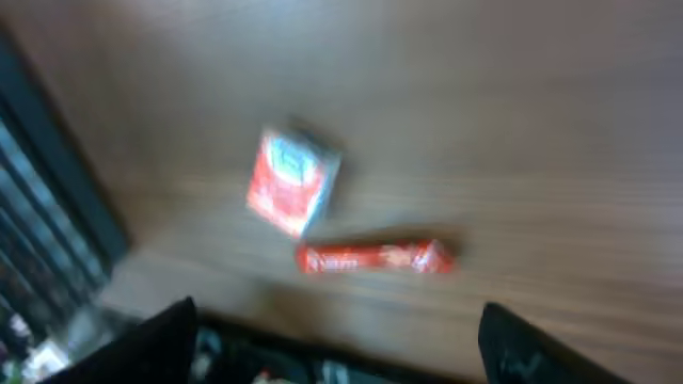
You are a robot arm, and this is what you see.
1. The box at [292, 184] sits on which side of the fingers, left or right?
In the photo, the box at [292, 184] is found to the left of the gripper.
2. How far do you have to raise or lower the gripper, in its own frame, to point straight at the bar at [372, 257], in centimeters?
The gripper's vertical error to the bar at [372, 257], expressed in its own frame, is 9.0 centimeters down.
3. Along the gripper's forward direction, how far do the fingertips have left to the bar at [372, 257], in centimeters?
Only counting the approach direction, the bar at [372, 257] is forward of the fingertip plane by 15.4 centimeters.
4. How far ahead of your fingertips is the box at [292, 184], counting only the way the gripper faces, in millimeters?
Looking down the gripper's axis, the fingertips are behind the box at [292, 184] by 161 millimeters.
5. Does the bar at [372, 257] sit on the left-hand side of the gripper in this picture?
no
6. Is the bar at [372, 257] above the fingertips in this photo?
Yes.
